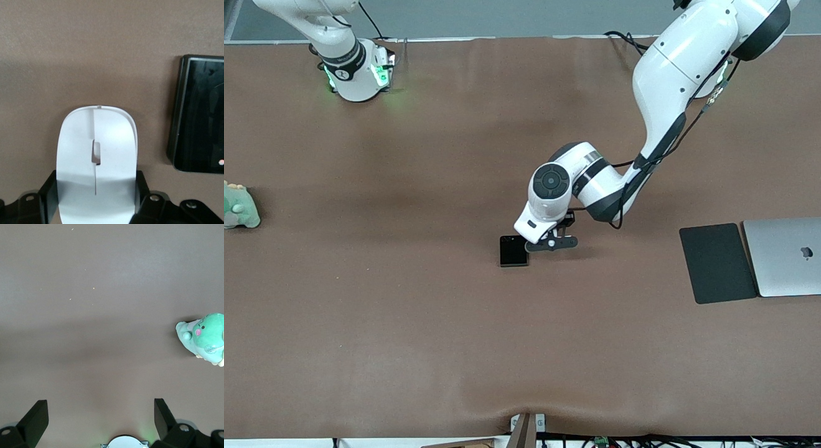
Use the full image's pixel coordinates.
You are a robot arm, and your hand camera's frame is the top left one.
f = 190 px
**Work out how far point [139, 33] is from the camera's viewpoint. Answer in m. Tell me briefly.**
Somewhere near 0.133 meters.

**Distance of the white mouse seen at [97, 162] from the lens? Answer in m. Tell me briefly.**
It's 0.128 meters away.

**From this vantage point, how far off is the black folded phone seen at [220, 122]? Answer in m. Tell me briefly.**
I'd say 0.135 meters.

